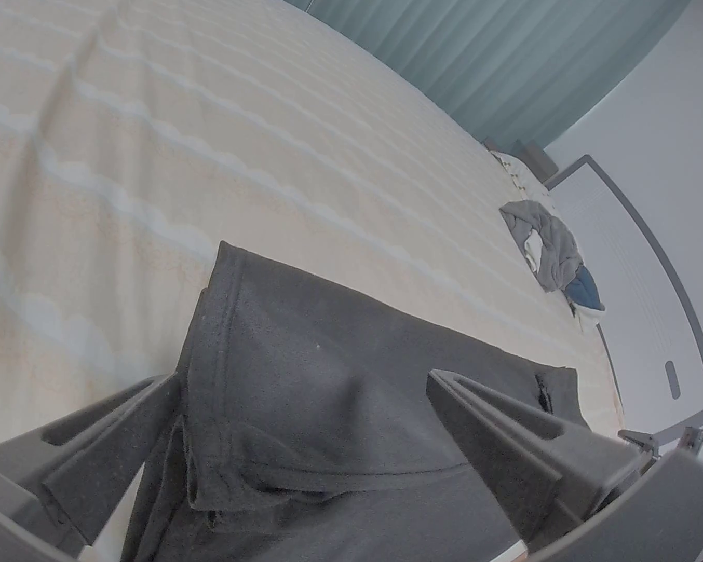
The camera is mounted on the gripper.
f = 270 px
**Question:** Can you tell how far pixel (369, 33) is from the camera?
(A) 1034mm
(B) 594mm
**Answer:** A

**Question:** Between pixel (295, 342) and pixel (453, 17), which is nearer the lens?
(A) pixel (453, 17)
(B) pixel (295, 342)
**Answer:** B

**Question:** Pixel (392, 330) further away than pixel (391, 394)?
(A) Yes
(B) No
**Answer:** A

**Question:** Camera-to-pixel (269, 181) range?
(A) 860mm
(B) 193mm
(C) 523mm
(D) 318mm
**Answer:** B

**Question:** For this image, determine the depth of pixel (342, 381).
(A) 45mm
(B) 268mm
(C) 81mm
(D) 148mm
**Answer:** D

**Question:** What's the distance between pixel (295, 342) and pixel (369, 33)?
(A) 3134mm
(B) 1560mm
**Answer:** B

